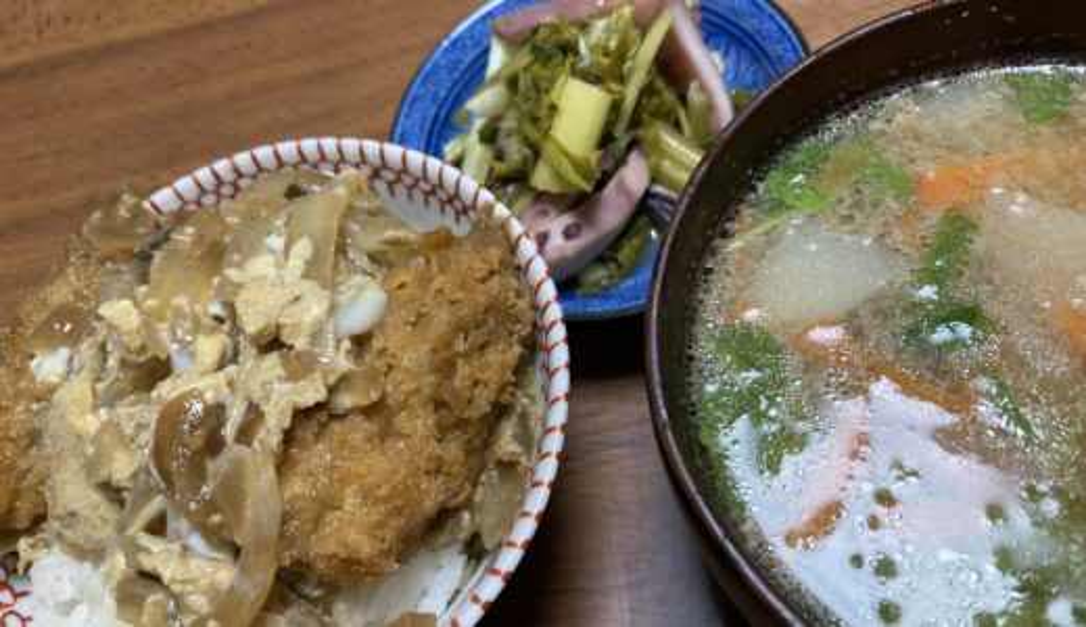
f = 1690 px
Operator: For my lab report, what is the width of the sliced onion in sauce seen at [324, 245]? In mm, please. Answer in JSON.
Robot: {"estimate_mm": 12}
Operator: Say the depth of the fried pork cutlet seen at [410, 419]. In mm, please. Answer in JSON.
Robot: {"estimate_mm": 390}
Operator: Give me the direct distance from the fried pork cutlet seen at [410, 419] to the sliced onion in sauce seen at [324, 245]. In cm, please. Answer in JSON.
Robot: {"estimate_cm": 5}
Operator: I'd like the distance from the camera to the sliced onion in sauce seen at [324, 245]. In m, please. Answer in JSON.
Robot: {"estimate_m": 0.41}
